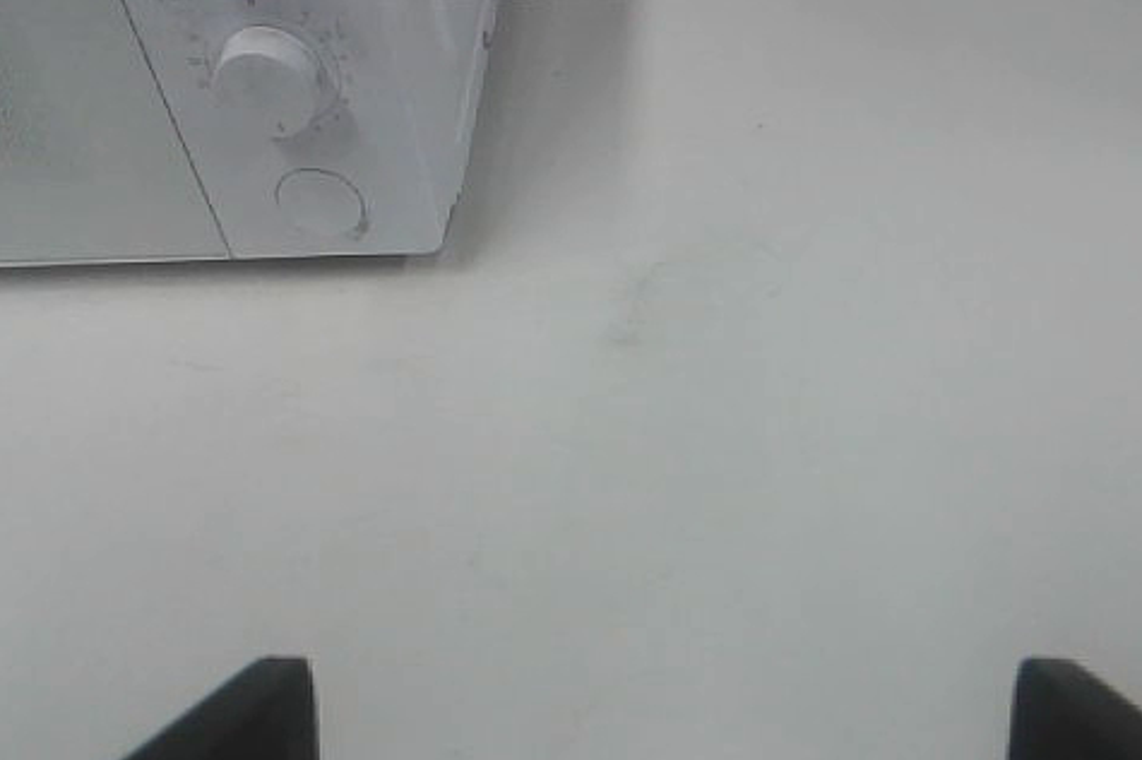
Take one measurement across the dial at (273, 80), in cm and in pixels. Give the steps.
True span ≈ 3.6 cm
Opposite edges: (248, 119), (301, 39)
Span in pixels = √((301 − 248)² + (119 − 39)²) = 96 px
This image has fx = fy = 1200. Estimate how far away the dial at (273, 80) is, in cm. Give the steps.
Distance from the camera = focal length × true span / span in pixels = 1200 × 3.6 / 96 = 45.0 cm
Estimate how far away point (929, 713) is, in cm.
38.1
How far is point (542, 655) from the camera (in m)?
0.40
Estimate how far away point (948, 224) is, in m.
0.54
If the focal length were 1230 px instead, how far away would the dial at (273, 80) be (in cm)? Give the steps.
Distance from the camera = focal length × true span / span in pixels = 1230 × 3.6 / 96 = 46.1 cm
